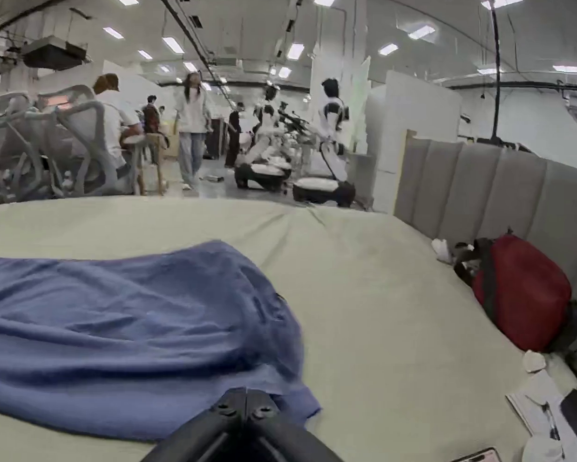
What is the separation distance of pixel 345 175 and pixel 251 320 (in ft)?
9.665

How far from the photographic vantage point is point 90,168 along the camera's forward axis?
1.156 m

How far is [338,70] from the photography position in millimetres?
5173

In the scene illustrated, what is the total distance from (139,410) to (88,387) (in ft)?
0.205

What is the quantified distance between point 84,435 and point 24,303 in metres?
0.254

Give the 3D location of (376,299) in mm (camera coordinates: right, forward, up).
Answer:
(152, 431, -111)

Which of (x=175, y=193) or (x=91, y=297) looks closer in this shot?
(x=91, y=297)

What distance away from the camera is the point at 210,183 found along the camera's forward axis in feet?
13.234

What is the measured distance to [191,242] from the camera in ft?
1.818

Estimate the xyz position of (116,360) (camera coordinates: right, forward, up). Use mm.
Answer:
(-175, 209, -128)

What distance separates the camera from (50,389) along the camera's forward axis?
0.491 feet

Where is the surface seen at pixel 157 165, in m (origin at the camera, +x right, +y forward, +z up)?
(-1.216, 2.288, 0.666)

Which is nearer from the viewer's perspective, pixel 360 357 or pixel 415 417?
pixel 415 417

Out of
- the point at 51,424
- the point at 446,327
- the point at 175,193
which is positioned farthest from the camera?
the point at 175,193

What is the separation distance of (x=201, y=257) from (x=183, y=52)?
8.314 m

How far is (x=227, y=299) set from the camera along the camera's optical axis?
0.325 m

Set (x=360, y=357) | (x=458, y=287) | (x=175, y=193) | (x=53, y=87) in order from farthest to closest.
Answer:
(x=53, y=87) > (x=175, y=193) > (x=458, y=287) > (x=360, y=357)

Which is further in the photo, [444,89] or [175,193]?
[175,193]

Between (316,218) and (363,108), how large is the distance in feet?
10.183

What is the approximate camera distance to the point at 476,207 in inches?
25.07

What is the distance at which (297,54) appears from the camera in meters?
6.207

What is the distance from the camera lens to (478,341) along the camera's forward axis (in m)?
0.347

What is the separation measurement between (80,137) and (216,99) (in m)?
7.030
